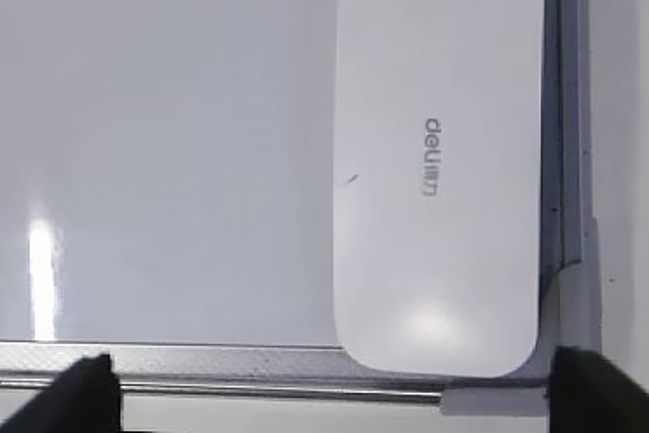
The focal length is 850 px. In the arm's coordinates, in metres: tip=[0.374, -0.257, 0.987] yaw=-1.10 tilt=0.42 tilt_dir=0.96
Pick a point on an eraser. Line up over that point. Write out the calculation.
Eraser: at (442, 154)
Spot straight below the gripper: (421, 273)
Offset right in the picture ≈ 0.007 m
Offset up in the picture ≈ 0.039 m
Picture right, in the arm's axes = (cos(yaw), sin(yaw)) = (cos(-1.10), sin(-1.10)) = (0.454, -0.891)
Picture up, in the arm's axes = (-sin(yaw), cos(yaw)) = (0.891, 0.454)
Move = offset right × picture right + offset up × picture up = 0.007 × (0.454, -0.891) + 0.039 × (0.891, 0.454) = (0.038, 0.011) m
New position = tip + move = (0.374, -0.257) + (0.038, 0.011) = (0.412, -0.246) m
Length of the move = √(0.038² + 0.011²) = 0.040 m
Lined up before the move (within 0.02 m)? 0.040 ≥ 0.02, so no
